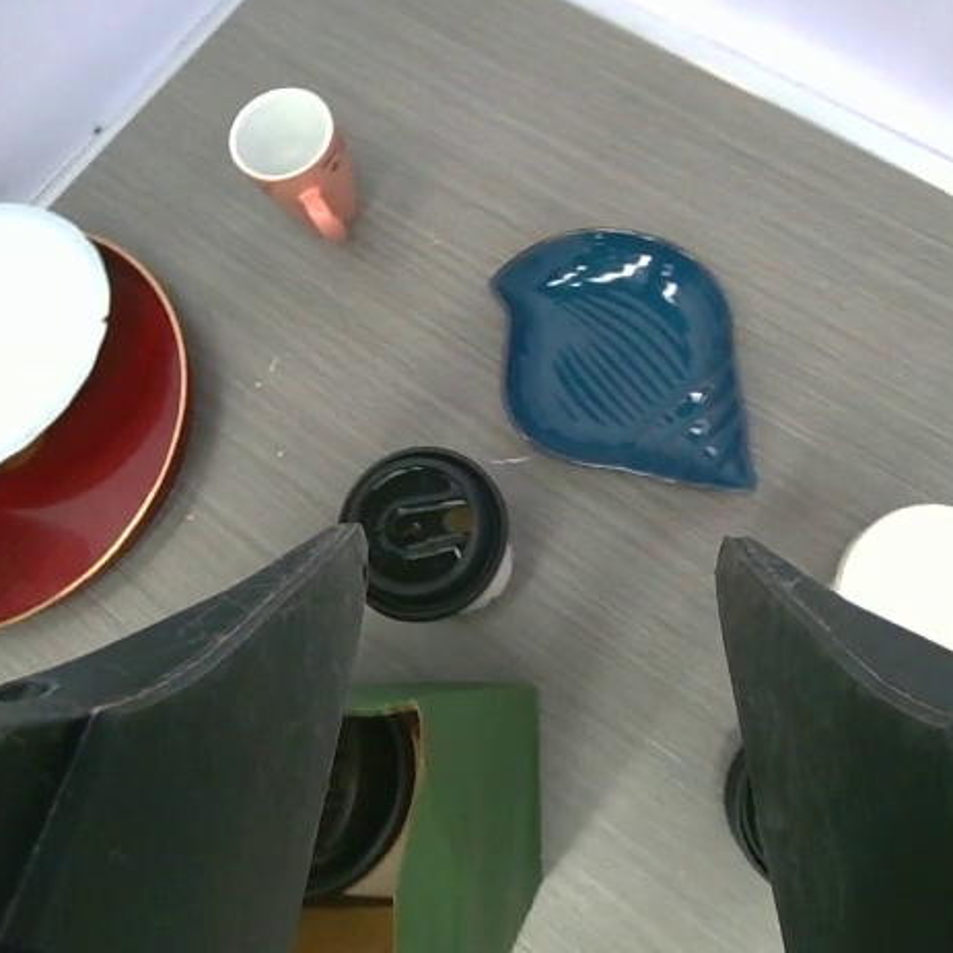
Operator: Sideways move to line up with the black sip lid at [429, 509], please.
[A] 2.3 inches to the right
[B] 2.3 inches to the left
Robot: [B]
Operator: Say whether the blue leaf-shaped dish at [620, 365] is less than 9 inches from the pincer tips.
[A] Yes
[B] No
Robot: [B]
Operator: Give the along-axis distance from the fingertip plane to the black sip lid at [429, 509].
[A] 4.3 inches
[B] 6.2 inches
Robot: [B]
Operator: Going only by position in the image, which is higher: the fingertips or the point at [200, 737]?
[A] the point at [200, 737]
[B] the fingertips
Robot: [B]
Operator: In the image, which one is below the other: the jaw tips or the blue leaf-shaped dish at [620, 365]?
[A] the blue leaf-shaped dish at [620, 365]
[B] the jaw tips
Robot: [B]
